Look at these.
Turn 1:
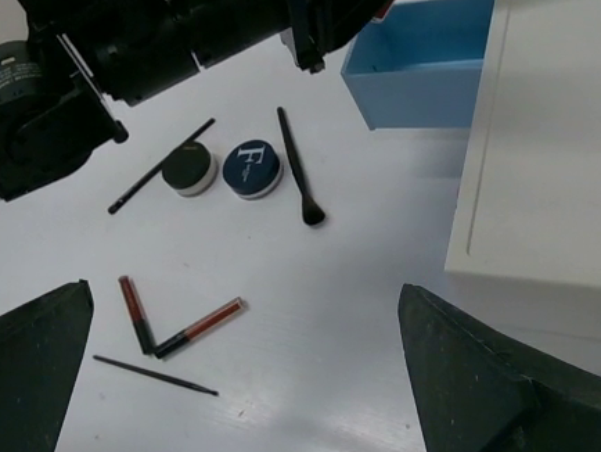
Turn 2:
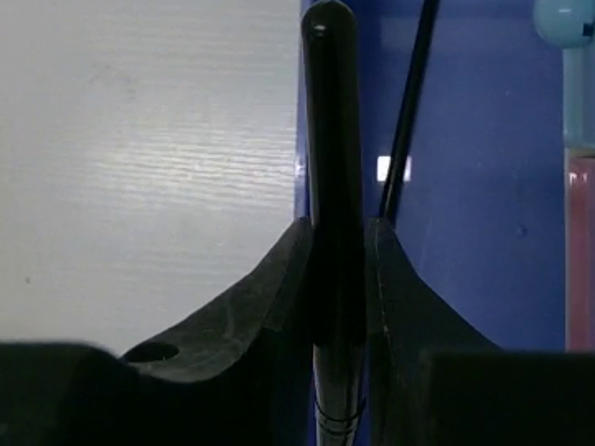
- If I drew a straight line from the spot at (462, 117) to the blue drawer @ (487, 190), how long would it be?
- Somewhere around 3.5 centimeters.
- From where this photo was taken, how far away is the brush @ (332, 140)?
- Depth: 10.7 centimeters.
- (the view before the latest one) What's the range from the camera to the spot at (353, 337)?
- About 47.5 centimeters.
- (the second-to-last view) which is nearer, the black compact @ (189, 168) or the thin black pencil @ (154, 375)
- The thin black pencil.
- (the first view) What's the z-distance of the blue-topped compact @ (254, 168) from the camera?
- Roughly 57.9 centimeters.
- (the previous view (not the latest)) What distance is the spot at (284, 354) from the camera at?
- I'd estimate 49.1 centimeters.
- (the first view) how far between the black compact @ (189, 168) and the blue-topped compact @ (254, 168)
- Roughly 8.9 centimeters in a straight line.
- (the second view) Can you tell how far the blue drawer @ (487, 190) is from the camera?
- Estimated at 28.6 centimeters.
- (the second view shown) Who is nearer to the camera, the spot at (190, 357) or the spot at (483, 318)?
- The nearer one is the spot at (190, 357).
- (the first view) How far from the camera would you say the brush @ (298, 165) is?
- 58.2 centimeters, roughly.
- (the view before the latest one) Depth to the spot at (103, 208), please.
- Roughly 68.1 centimeters.
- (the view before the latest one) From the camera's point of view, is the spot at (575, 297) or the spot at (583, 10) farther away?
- The spot at (583, 10) is deeper.
